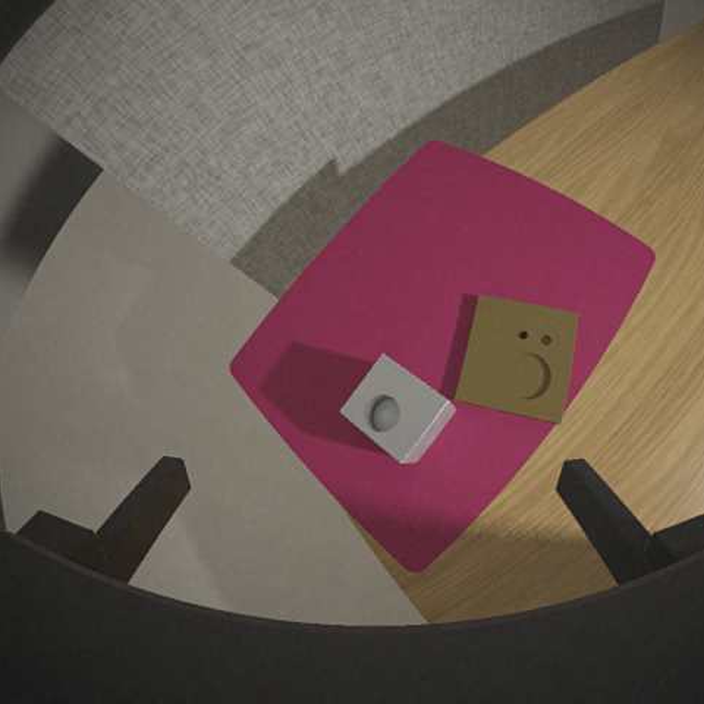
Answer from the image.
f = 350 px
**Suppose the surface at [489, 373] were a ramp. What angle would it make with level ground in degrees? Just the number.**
0

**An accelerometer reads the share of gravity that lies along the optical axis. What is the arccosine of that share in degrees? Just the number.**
28

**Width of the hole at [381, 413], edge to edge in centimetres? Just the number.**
2.8

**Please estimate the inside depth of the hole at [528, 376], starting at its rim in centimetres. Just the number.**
0.3

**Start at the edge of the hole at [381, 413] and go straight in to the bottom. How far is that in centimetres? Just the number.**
2.3

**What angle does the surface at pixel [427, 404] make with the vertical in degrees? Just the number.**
90

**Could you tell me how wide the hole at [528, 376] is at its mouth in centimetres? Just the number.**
4.0

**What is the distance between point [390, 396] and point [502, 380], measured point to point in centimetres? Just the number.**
9.6

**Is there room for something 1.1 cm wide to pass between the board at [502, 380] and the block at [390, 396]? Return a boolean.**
false

